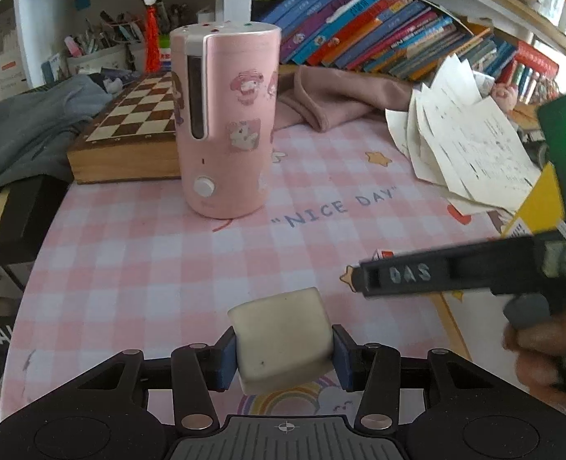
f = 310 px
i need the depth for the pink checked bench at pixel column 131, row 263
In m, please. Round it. 0.24 meters
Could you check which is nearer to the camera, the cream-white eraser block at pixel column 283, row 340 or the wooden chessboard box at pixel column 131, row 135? the cream-white eraser block
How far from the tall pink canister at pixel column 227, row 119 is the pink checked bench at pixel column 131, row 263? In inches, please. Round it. 6 inches
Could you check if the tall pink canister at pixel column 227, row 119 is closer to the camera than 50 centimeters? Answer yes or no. yes
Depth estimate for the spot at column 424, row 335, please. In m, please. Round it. 0.21 meters
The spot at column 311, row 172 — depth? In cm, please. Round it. 34 centimeters
